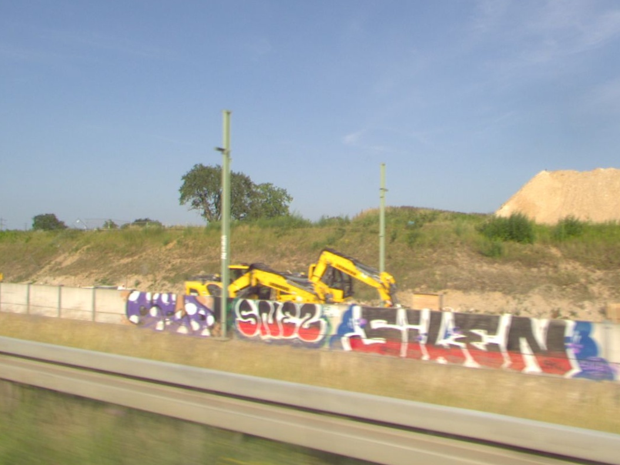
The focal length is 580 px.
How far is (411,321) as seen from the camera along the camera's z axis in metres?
17.8

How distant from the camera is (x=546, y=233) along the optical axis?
47.4 meters

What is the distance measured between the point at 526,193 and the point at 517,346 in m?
48.5

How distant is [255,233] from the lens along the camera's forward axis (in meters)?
56.3

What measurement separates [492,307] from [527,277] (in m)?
4.69

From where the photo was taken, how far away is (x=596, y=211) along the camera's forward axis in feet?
181

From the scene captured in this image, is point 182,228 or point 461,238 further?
point 182,228

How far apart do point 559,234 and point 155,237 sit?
4065cm

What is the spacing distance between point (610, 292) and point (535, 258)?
6.32 meters

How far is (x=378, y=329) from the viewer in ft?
60.3

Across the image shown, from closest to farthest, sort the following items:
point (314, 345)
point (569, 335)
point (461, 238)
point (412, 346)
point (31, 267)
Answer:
point (569, 335) < point (412, 346) < point (314, 345) < point (461, 238) < point (31, 267)

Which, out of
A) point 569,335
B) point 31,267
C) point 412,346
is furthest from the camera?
point 31,267

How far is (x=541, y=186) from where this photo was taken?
6077 centimetres

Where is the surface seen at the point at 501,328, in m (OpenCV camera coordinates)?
(5.45, 2.61, 16.29)

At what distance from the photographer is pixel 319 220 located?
5339cm

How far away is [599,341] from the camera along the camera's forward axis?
48.9ft

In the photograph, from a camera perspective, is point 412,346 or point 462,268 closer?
point 412,346

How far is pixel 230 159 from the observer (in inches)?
859

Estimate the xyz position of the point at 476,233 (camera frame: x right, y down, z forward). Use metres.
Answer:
(13.86, 0.03, 47.82)

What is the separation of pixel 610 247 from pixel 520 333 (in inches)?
1272

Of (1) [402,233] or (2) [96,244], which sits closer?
(1) [402,233]

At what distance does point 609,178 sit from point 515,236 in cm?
1981

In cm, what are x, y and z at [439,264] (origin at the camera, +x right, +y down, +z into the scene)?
(981, 233, 4348)
